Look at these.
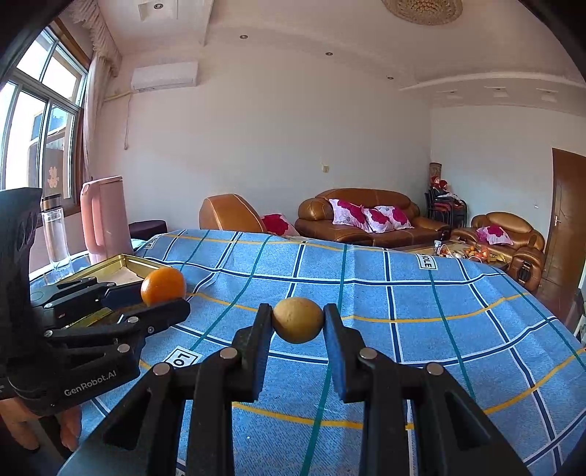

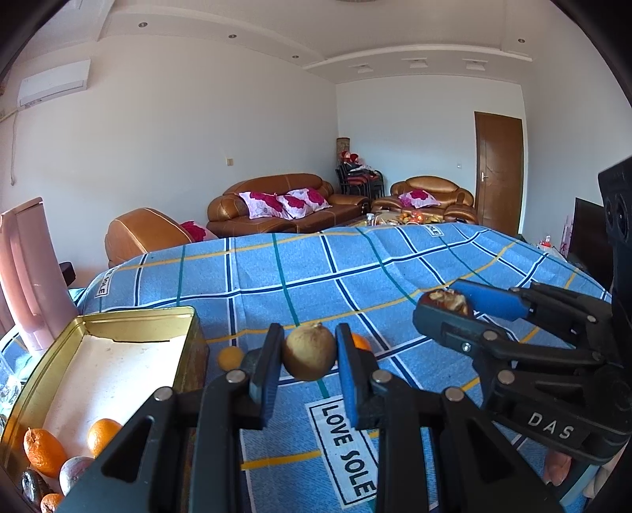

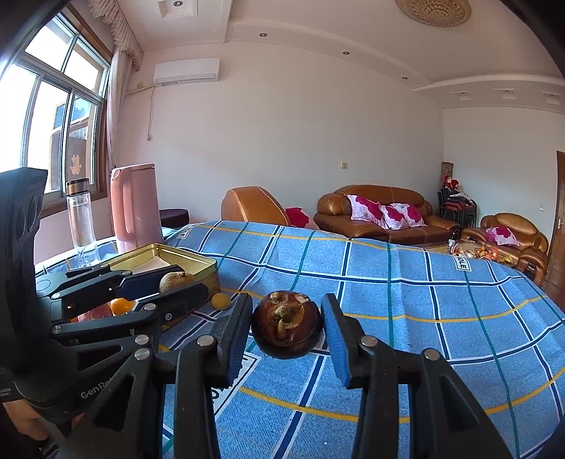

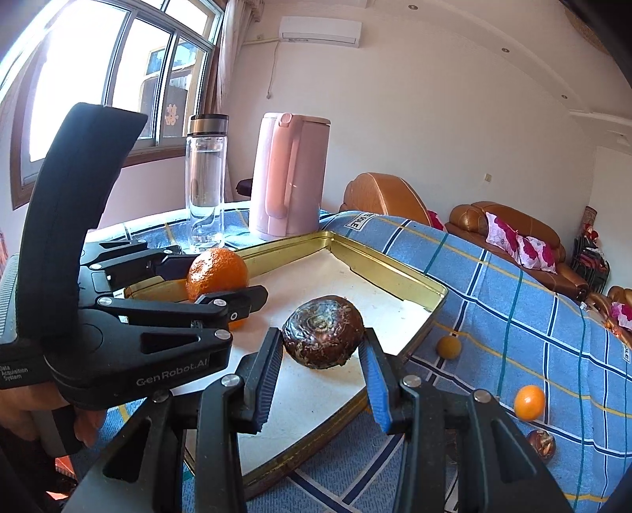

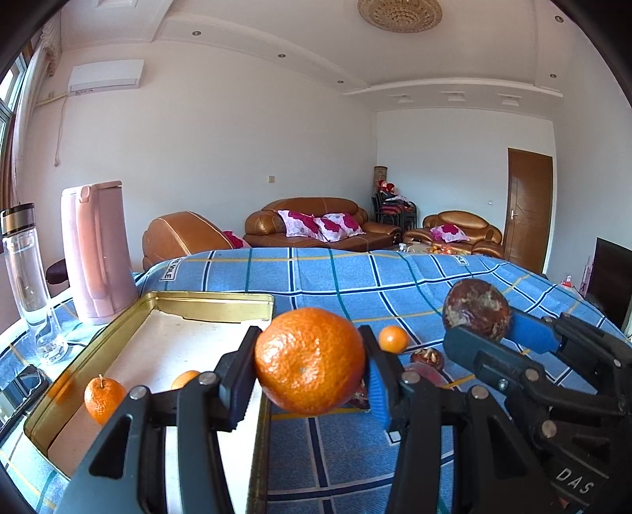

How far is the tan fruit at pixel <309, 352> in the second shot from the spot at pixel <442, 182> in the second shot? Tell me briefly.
Best guess: 3.93 m.

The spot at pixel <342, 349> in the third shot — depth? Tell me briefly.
About 0.07 m.

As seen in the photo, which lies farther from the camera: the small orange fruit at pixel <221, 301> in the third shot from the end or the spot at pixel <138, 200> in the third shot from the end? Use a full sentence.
The spot at pixel <138, 200> in the third shot from the end sits farther back.

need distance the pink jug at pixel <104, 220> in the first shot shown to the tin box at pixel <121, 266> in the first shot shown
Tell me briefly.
0.13 m or so.

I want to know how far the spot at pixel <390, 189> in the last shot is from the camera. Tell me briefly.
Approximately 3.99 m.

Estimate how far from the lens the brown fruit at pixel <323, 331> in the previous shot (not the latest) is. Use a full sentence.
The brown fruit at pixel <323, 331> in the previous shot (not the latest) sits about 0.11 m away.

